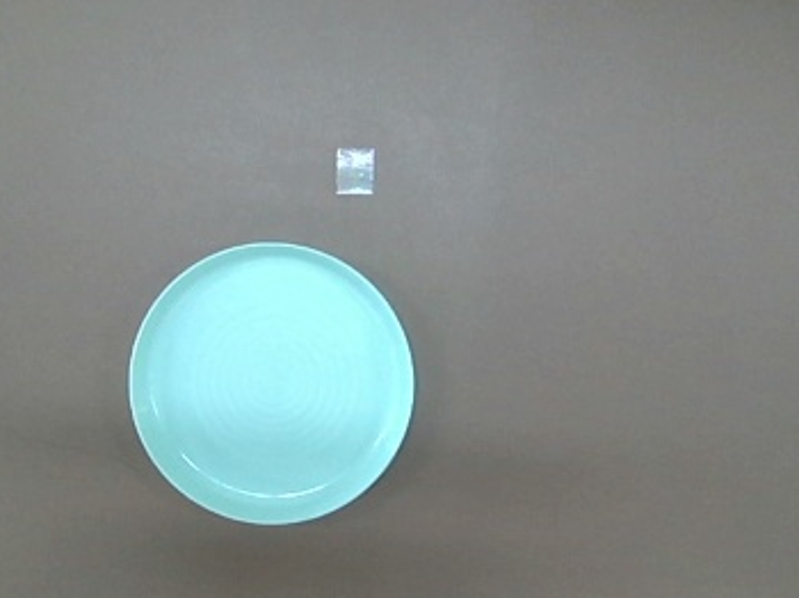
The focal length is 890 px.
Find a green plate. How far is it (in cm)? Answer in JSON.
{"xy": [268, 364], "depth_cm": 58.8}
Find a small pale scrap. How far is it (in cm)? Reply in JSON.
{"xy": [354, 163], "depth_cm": 57.9}
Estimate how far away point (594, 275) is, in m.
0.588
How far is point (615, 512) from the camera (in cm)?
60.2
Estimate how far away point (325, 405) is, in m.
0.589
